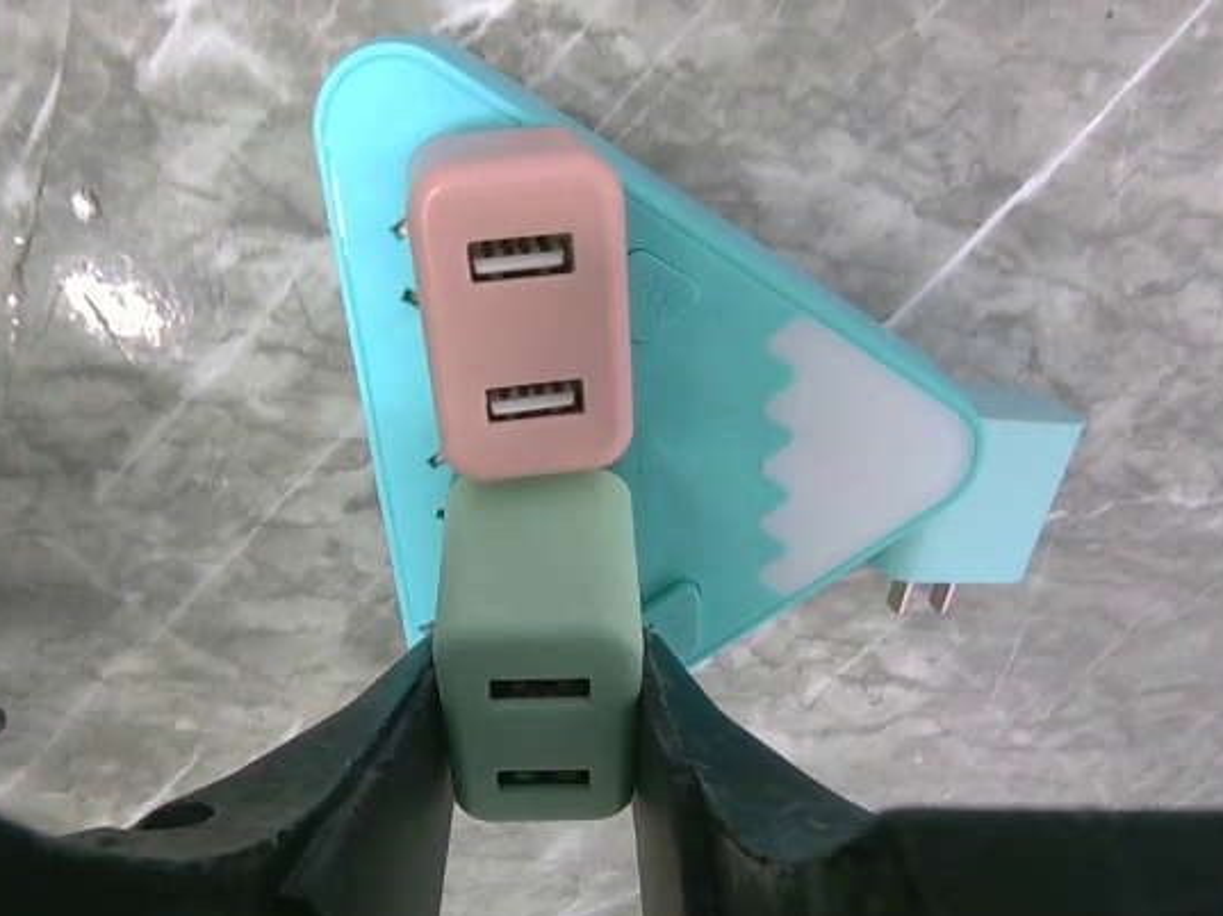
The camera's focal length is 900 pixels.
- How long does the pink plug seen at <520, 299> measure from end to end? (in millimetres)
= 41
- For a 13mm opening, is the pink plug seen at <520, 299> narrow enough?
= no
- What's the distance to the pink plug seen at <520, 299> from the camera position? (in millimetres)
= 104
- At what distance from the camera does the green plug seen at <536, 604> appear? (in millimetres)
= 111
